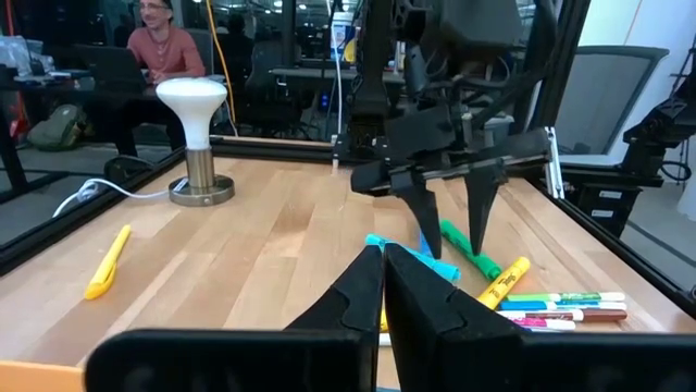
(1) which direction does the yellow marker at [102, 279] need to be dragged to reach the green highlighter at [492, 270], right or left?
Solution: Right
(2) So the gripper's too close to the green highlighter at [492, 270] — which way should it move in the image, up or down?
Solution: Up
